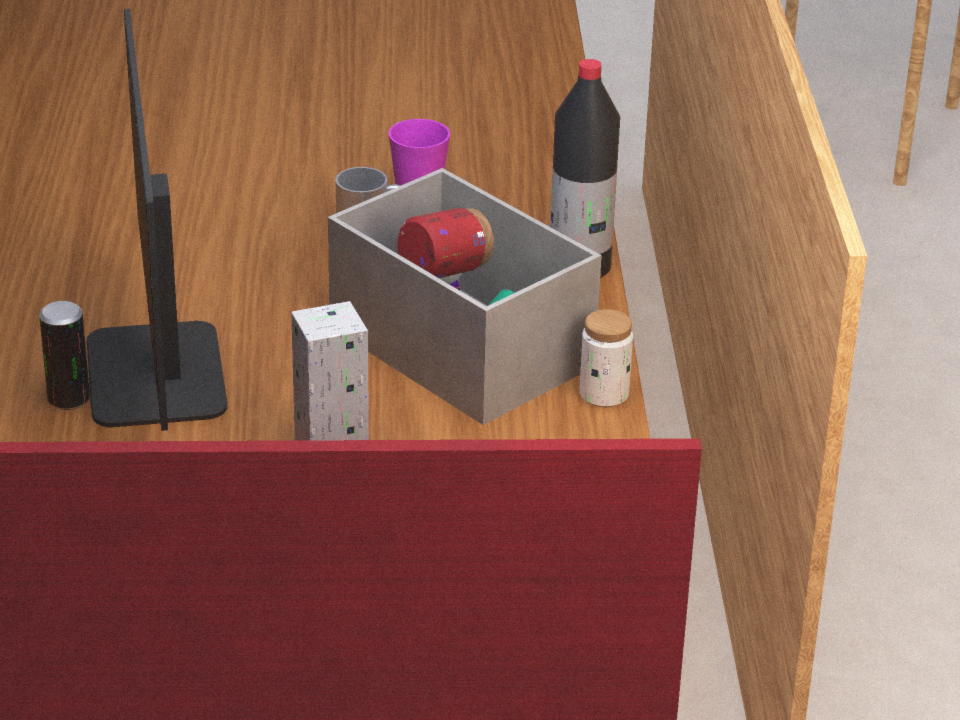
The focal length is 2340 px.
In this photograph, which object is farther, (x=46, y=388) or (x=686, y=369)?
(x=686, y=369)

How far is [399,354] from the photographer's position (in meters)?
3.02

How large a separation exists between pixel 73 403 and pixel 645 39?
2.65 m

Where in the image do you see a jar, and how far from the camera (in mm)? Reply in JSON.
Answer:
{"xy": [447, 241], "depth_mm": 2969}

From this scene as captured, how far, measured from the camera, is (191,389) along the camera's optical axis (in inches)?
117.13

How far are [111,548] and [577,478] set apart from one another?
0.52 m

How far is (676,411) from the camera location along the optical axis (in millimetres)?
4086

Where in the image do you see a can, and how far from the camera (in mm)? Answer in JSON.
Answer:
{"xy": [64, 355], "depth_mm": 2899}

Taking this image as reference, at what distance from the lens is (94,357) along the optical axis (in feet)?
9.94

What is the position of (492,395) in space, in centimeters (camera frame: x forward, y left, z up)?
(292.8, -1.6, -4.4)

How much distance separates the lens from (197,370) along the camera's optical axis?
3011mm

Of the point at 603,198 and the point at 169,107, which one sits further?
the point at 169,107

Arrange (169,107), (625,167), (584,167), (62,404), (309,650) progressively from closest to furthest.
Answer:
1. (309,650)
2. (62,404)
3. (584,167)
4. (169,107)
5. (625,167)

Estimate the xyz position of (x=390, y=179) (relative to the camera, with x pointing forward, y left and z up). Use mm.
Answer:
(3459, 132, 267)

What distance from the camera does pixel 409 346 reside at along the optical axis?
2998 mm

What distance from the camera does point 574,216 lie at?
3.18 m

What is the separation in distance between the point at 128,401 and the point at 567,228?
0.66 m

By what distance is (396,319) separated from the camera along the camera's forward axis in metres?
3.00

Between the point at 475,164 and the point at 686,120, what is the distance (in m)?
0.68
